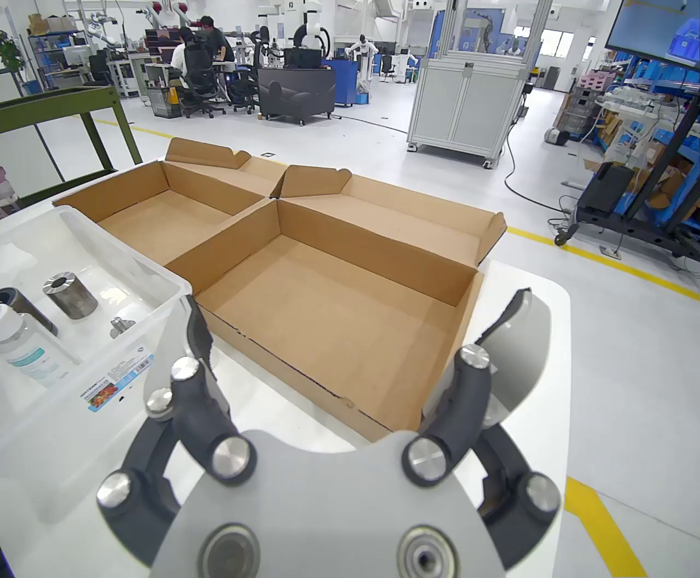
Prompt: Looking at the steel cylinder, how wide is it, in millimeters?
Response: 39mm

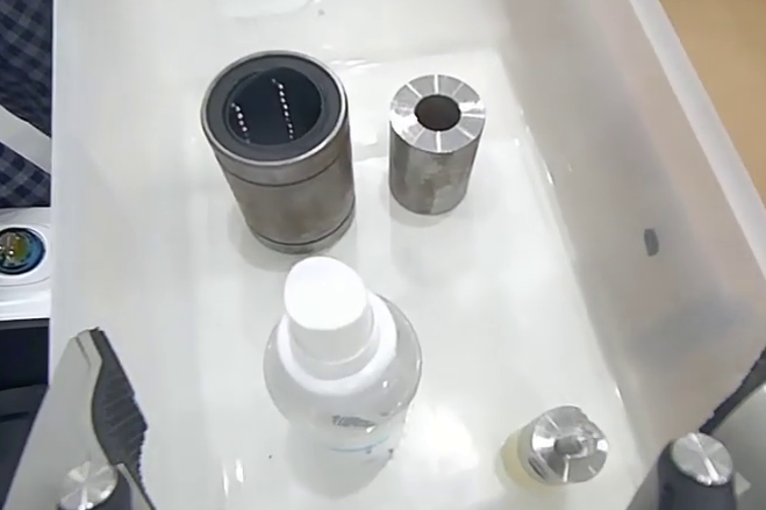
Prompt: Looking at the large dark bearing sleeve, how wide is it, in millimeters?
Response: 47mm

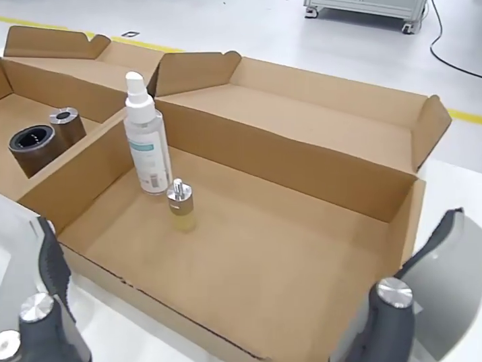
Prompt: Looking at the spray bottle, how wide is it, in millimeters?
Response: 39mm

